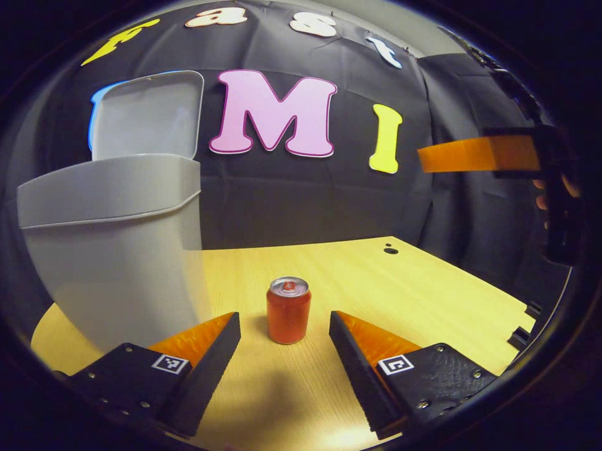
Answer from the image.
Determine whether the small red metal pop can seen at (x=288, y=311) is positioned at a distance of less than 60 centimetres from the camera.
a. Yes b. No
a
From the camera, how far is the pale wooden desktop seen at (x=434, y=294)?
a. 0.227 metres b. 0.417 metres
b
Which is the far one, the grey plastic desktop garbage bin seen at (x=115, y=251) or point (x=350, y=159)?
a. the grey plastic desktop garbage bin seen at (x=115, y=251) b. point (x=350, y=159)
b
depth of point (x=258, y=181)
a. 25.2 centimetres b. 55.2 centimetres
b
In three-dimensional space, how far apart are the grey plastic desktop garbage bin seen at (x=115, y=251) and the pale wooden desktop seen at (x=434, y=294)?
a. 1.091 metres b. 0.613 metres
b
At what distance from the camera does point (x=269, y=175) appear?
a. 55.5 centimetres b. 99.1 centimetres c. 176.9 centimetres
a
